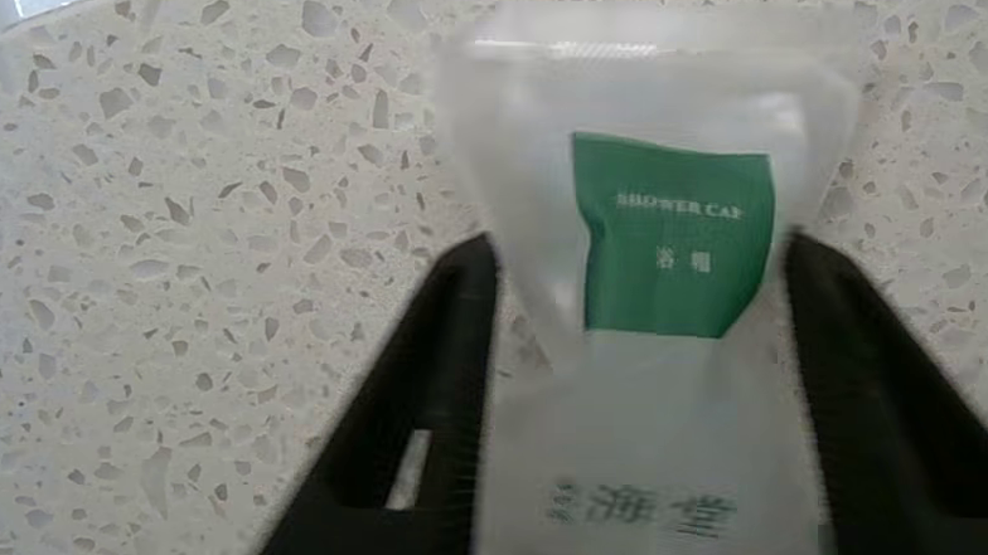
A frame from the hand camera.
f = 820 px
| the green label span across | 0.025 m |
| camera depth of the squarish white pouch | 0.114 m |
